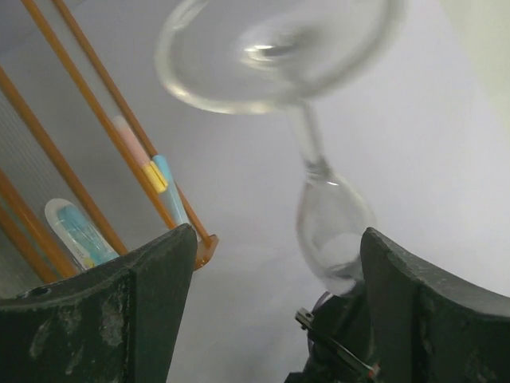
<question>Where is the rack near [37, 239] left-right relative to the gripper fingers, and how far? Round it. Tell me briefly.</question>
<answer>Probably 31 centimeters to the left.</answer>
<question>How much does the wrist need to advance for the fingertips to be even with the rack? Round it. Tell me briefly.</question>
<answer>Roughly 14 centimeters ahead of the tips.</answer>
